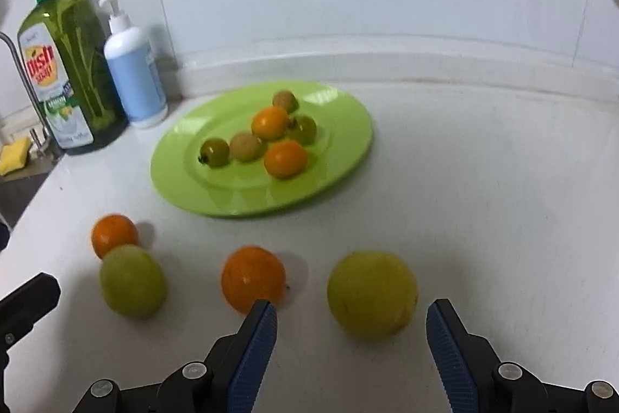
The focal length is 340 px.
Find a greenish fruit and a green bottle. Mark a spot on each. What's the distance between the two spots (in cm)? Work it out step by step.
Greenish fruit: pixel (372, 291), depth ≈ 16.2 cm
Green bottle: pixel (79, 107), depth ≈ 29.5 cm
Offset in the image plane ≈ 38.3 cm
Depth offset = 29.5 − 16.2 = 13.3 cm
Distance = √(offset in the image plane² + depth offset²) = √(38.3² + 13.3²) = 40.5 cm
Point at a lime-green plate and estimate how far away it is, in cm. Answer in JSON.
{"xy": [236, 188], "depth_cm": 27.2}
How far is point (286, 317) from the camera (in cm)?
19.9
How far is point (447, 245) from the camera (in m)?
0.23
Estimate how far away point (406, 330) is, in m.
0.19
